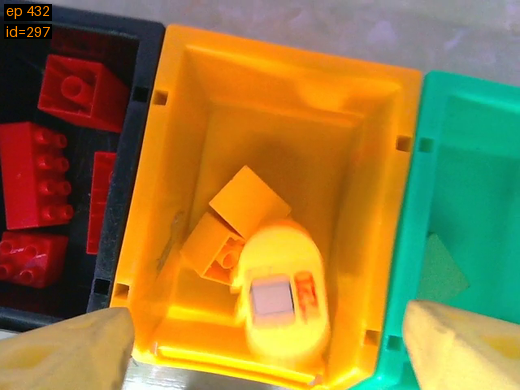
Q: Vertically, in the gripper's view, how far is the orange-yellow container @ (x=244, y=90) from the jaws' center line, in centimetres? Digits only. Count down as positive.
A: -5.1
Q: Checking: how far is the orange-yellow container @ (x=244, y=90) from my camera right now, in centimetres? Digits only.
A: 18.2
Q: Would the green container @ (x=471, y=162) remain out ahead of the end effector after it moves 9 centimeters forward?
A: yes
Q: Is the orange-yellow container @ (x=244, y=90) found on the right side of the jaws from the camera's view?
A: no
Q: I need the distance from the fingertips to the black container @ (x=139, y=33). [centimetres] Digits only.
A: 13.6
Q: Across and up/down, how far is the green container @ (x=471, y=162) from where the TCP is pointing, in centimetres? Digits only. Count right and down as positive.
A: [14.3, -0.2]
